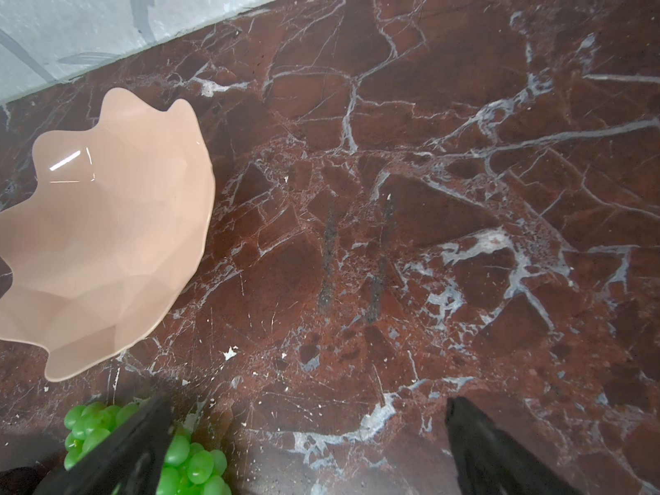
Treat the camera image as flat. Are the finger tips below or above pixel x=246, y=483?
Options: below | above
above
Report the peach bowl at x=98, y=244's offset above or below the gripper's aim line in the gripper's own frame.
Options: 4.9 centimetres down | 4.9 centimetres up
4.9 centimetres down
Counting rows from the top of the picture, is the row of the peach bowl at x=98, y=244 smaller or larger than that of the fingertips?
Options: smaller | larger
smaller
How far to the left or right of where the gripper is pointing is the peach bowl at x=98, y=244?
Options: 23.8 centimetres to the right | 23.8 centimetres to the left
23.8 centimetres to the left
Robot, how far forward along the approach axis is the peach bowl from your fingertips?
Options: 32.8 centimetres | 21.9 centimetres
21.9 centimetres
